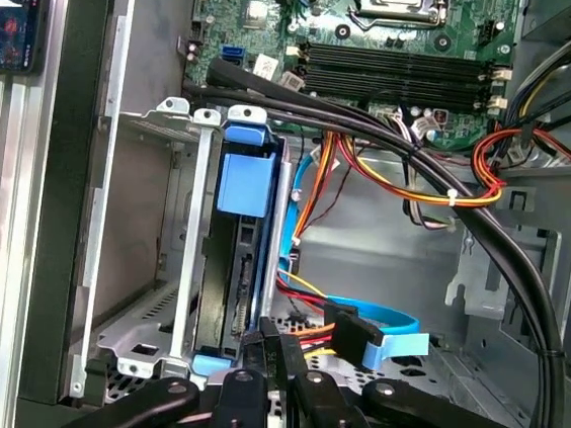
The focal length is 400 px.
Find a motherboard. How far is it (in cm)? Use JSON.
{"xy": [381, 25], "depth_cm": 30.8}
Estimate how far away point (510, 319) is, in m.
0.30
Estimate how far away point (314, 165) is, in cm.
31.1
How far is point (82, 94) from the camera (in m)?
0.17
